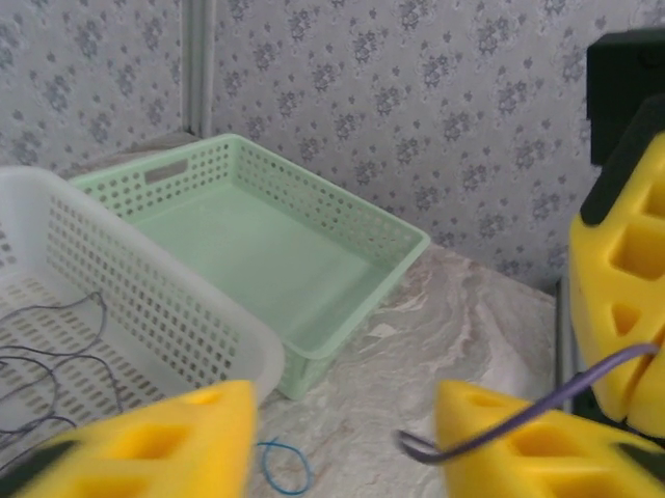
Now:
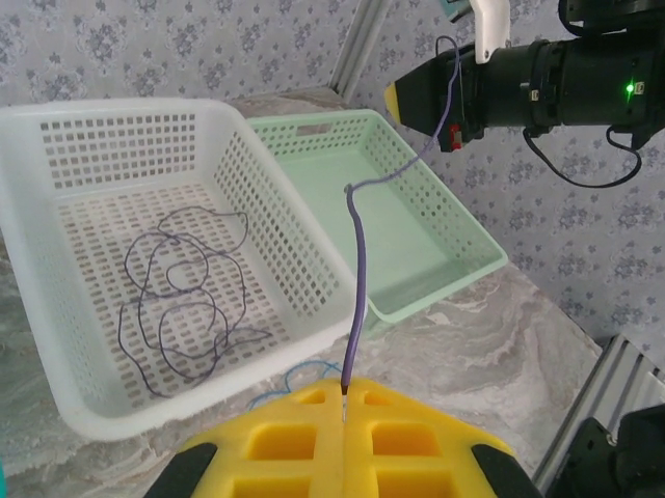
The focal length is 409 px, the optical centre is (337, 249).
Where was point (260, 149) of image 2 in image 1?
[90, 207]
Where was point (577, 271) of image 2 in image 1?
[499, 229]
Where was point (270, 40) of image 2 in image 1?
[86, 92]
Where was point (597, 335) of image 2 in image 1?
[544, 286]
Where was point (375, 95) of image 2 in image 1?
[235, 125]
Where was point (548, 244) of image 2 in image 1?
[461, 213]
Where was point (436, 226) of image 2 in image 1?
[344, 232]
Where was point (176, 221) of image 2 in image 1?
[1, 336]
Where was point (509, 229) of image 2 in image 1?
[419, 213]
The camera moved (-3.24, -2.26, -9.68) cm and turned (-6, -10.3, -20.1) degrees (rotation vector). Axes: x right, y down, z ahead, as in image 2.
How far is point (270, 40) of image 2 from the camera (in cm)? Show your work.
Match in image 1: (86, 92)
Lens distortion: small
Corrected for the turn = (86, 92) rotated by (6, 10.3, 20.1) degrees = (239, -8)
Parallax in y = -8 − 40 = -48 px
Pixels from centre = -8 − 249 = -257 px
Depth = (focal length × move down − pixels from centre × move ahead) ÷ parallax = (409 × (-2.26) − (-257) × (-9.68)) ÷ (-48) = (-924.34 − 2487.76) ÷ (-48) = -3412.1 ÷ (-48) = 71.1 cm
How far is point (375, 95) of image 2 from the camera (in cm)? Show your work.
Match in image 1: (235, 125)
Lens distortion: small
Corrected for the turn = (235, 125) rotated by (6, 10.3, 20.1) degrees = (363, 64)
Parallax in y = 64 − 95 = -31 px
Pixels from centre = 64 − 249 = -185 px
Depth = (focal length × move down − pixels from centre × move ahead) ÷ parallax = (409 × (-2.26) − (-185) × (-9.68)) ÷ (-31) = (-924.34 − 1790.8) ÷ (-31) = -2715.14 ÷ (-31) = 87.6 cm
